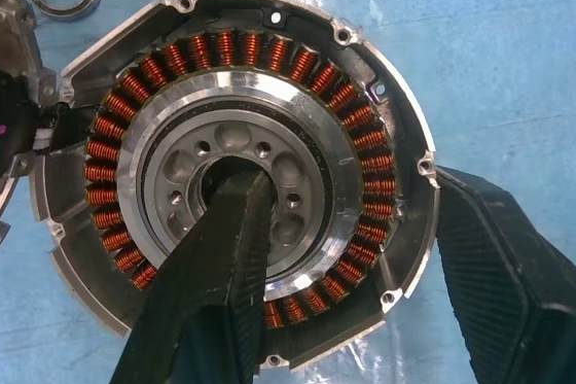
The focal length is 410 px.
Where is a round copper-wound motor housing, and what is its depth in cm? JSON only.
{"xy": [218, 78], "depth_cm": 9.6}
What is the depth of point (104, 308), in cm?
10.3
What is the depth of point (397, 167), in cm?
10.1
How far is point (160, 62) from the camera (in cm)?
9.8
